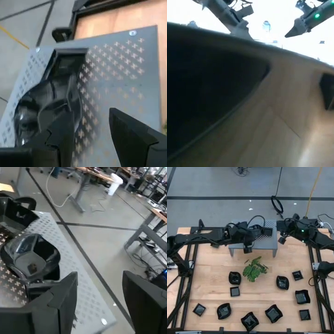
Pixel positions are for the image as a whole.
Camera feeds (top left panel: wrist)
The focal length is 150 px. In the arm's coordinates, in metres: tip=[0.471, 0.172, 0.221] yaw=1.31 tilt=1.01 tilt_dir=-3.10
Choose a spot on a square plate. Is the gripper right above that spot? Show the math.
Square plate: pixel (65, 61)
Where the gripper would land: (114, 138)
Error right in the image ≈ -0.058 m
Error up in the image ≈ 0.123 m
Image right, in the arm's axes = (cos(yaw), sin(yaw)) = (cos(1.31), sin(1.31)) = (0.258, 0.966)
Image up, in the arm's axes = (-sin(yaw), cos(yaw)) = (-0.966, 0.258)
Move = error right · image right + error up · image up = -0.058 · (0.258, 0.966) + 0.123 · (-0.966, 0.258) = (-0.134, -0.024) m
Target = tip + move = (0.471, 0.172) + (-0.134, -0.024) = (0.337, 0.148) m
Length of the move = √((-0.134)² + (-0.024)²) = 0.136 m
Lined up (within 0.02 m)? 0.136 ≥ 0.02, so no
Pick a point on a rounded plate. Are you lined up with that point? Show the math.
Rounded plate: pixel (41, 106)
Where the gripper would land: (114, 138)
Error right in the image ≈ -0.073 m
Error up in the image ≈ 0.037 m
Image right, in the arm's axes = (cos(yaw), sin(yaw)) = (cos(1.31), sin(1.31)) = (0.258, 0.966)
Image up, in the arm's axes = (-sin(yaw), cos(yaw)) = (-0.966, 0.258)
Move = error right · image right + error up · image up = -0.073 · (0.258, 0.966) + 0.037 · (-0.966, 0.258) = (-0.055, -0.061) m
Target = tip + move = (0.471, 0.172) + (-0.055, -0.061) = (0.416, 0.111) m
Length of the move = √((-0.055)² + (-0.061)²) = 0.082 m
Lined up (within 0.02 m)? 0.082 ≥ 0.02, so no
